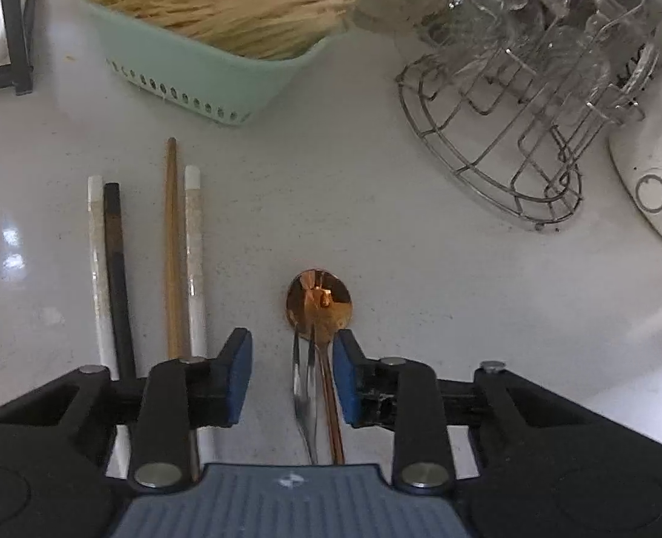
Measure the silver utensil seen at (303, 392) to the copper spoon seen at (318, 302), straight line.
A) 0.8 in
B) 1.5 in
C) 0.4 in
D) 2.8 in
B
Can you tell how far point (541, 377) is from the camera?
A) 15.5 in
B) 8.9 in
B
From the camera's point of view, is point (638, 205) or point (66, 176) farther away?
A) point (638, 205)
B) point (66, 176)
A
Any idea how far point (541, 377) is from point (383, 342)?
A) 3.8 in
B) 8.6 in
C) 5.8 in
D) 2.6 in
A
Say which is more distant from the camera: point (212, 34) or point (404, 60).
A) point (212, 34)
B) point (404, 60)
B
